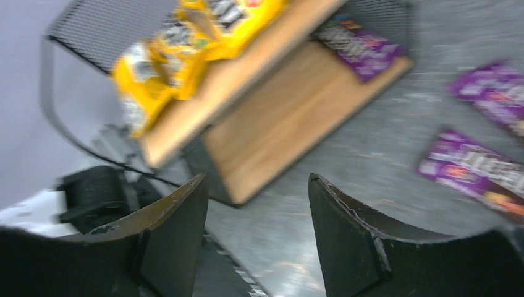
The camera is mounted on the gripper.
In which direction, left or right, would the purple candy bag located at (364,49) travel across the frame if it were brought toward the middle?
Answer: left
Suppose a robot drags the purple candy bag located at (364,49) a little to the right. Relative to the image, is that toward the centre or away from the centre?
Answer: away from the centre
